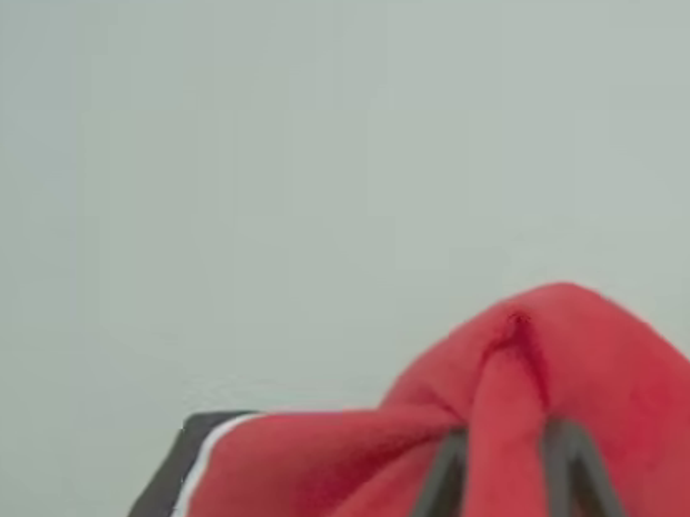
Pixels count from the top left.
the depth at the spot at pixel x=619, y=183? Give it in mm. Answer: Maybe 348 millimetres.
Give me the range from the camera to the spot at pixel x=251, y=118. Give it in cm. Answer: 37.8 centimetres or so.
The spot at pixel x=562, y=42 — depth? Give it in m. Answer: Its depth is about 0.342 metres.
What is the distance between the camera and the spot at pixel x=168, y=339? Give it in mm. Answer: Close to 412 millimetres.
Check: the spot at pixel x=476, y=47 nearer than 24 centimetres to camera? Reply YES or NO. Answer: NO
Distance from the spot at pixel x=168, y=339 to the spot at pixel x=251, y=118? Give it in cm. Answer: 11.4 centimetres or so.
